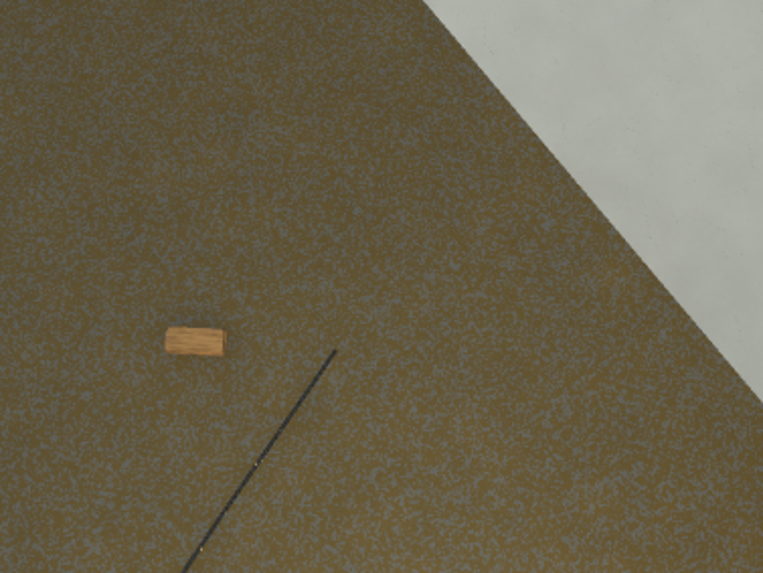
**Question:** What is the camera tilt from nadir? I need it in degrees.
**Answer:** About 23 deg

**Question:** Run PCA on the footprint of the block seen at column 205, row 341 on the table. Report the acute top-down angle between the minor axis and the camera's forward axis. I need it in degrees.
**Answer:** About 3 deg

